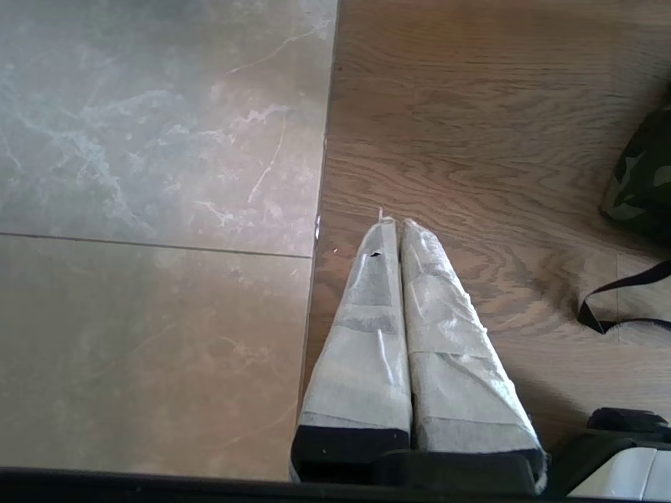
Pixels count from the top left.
[INFO] lens-to-bag at [654, 175] distance: 21.4 in
[INFO] the surface at [80, 269] camera range: 26.3 in
[INFO] line length the bag at [654, 175] to the surface at [273, 191]: 20.1 in
[INFO] farther from lens, the surface at [57, 68] or the surface at [156, 411]: the surface at [57, 68]
